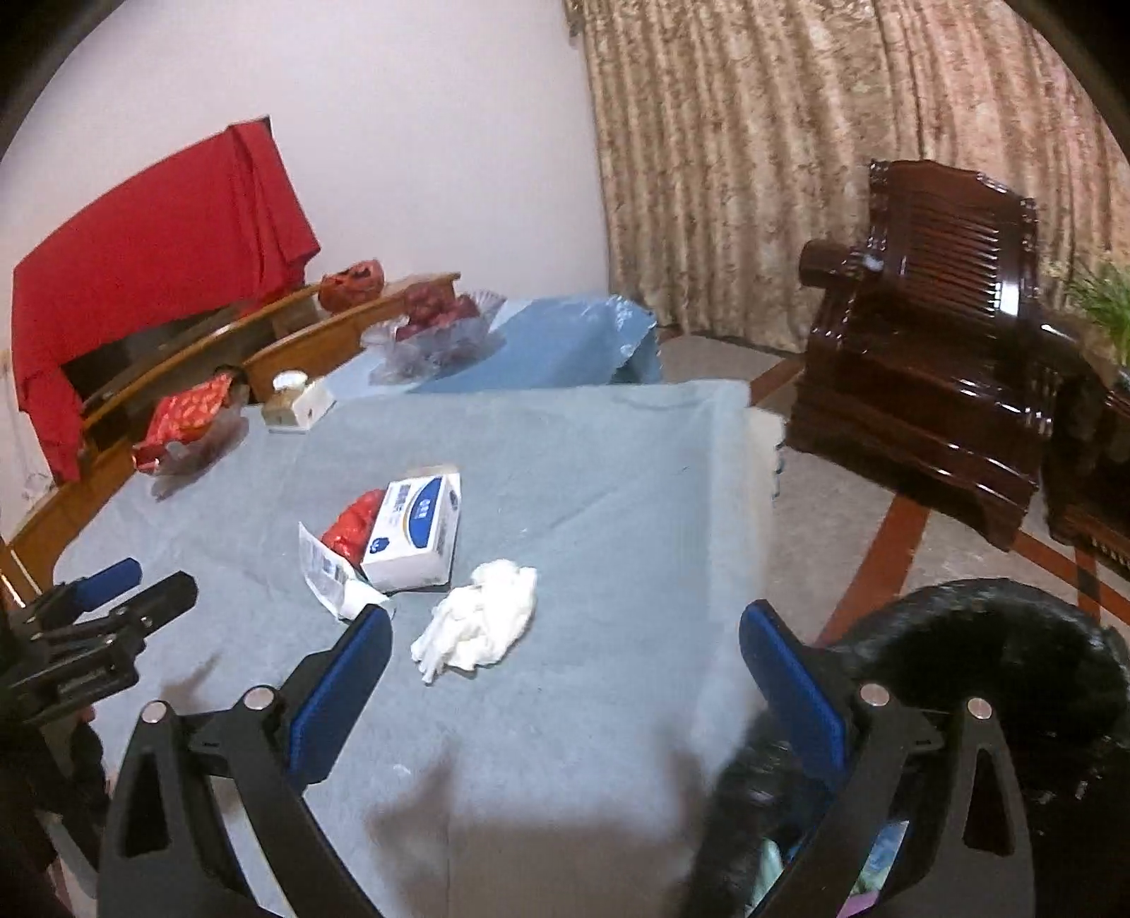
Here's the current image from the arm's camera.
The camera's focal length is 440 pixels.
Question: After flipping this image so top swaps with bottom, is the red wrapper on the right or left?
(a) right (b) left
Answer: b

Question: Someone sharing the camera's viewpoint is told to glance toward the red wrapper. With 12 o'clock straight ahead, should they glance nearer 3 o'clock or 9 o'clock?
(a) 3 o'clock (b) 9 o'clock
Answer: b

